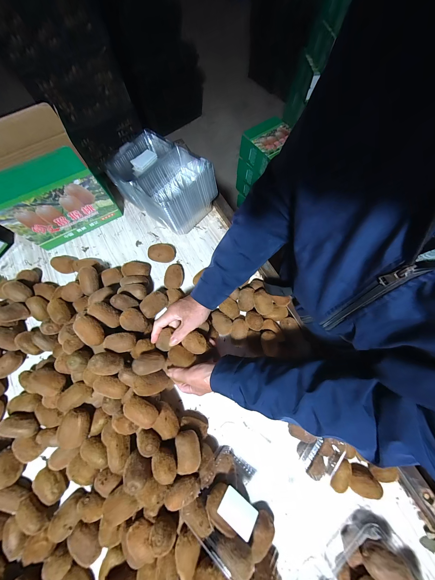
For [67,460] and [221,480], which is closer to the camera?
[221,480]

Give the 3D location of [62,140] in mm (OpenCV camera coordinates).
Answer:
(-383, -368, 515)

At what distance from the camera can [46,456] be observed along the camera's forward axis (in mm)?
461

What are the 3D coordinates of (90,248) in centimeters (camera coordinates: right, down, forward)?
(-37.1, -12.2, 61.2)

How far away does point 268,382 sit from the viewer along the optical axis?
1.032 feet

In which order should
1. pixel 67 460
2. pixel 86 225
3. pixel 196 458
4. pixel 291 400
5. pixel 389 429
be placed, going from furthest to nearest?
1. pixel 86 225
2. pixel 67 460
3. pixel 196 458
4. pixel 291 400
5. pixel 389 429

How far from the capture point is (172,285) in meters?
0.527

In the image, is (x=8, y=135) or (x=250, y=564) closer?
(x=250, y=564)

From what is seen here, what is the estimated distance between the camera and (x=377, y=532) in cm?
34.7

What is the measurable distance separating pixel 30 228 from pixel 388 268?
2.416 feet

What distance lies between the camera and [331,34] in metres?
0.911

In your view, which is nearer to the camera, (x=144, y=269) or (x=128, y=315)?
(x=128, y=315)

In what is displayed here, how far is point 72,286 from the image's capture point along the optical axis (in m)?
0.505

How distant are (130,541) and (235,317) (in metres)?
0.435

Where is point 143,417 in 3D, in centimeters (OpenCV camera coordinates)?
(-13.0, 22.4, 36.9)

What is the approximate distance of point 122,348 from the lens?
16.63 inches

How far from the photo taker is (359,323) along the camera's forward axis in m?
0.242

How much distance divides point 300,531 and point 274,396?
326mm

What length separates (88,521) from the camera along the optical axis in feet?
1.294

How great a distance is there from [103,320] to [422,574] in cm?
75.2

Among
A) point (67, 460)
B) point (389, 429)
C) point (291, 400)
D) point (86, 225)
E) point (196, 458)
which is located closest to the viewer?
point (389, 429)

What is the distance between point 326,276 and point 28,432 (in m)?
0.642

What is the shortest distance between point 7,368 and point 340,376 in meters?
0.704
